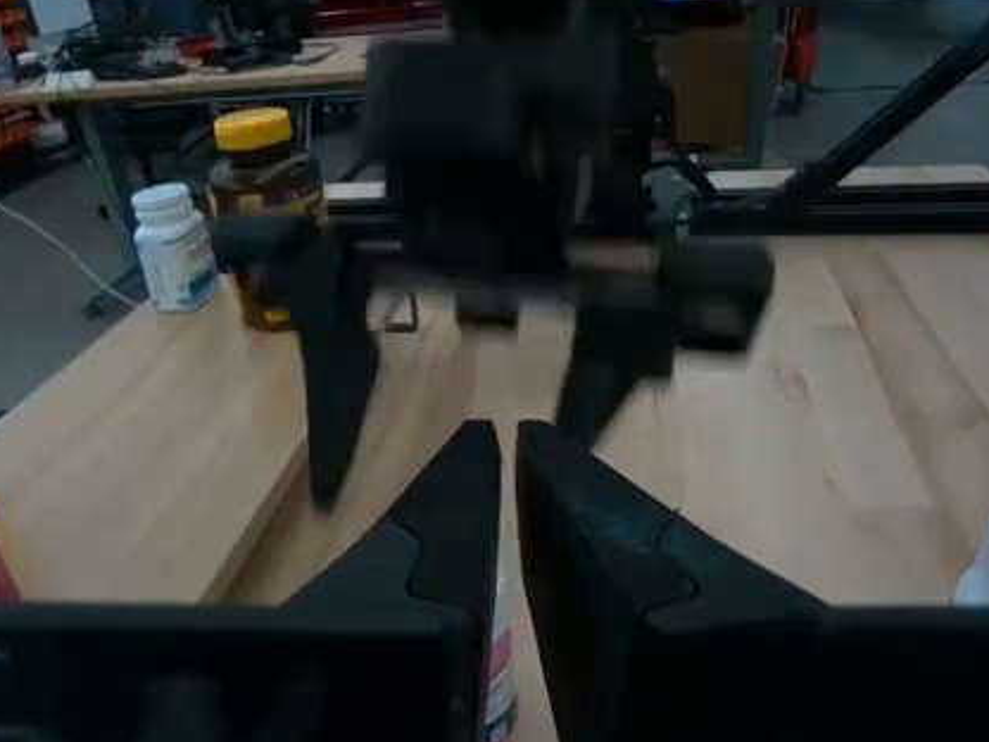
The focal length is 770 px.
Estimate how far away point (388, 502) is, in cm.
42.0
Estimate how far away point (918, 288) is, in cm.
59.0
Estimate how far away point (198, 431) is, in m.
0.421
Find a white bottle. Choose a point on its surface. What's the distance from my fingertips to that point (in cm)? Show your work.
Where the fingertips would meet: pixel (518, 462), depth ≈ 11.0 cm
White bottle: pixel (174, 250), depth ≈ 54.7 cm
Forward = object depth − fingertip depth = 54.7 − 11.0 = 43.7 cm
Right of the fingertips ≈ -20.4 cm
Down from the fingertips ≈ -7.4 cm
Total distance = √(forward² + right² + down²) = √(43.7² + (-20.4)² + (-7.4)²) = 48.8 cm
